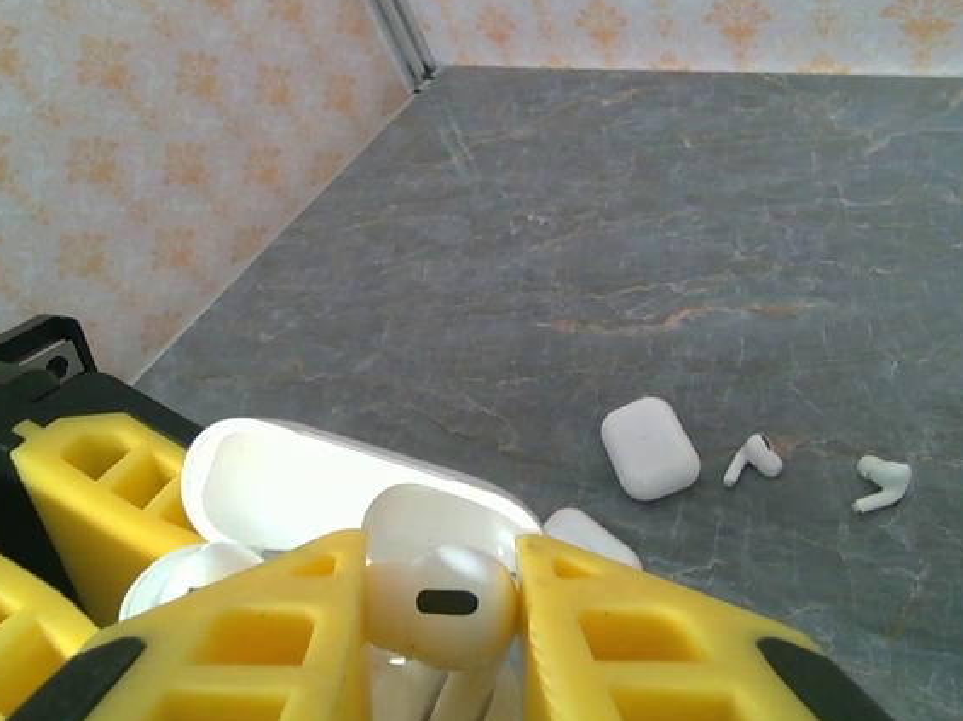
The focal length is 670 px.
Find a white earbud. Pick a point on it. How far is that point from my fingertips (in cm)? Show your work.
Where the fingertips would meet: pixel (450, 565), depth ≈ 9.3 cm
White earbud: pixel (890, 474), depth ≈ 32.2 cm
Ahead = object depth - fingertip depth = 32.2 - 9.3 = 22.9 cm
Right of the fingertips ≈ 21.6 cm
Down from the fingertips ≈ 4.3 cm
Distance = sqrt(ahead^2 + right^2 + down^2) = sqrt(22.9^2 + 21.6^2 + 4.3^2) = 31.8 cm
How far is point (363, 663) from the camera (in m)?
0.070
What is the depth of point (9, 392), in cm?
13.0
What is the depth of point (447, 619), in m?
0.082
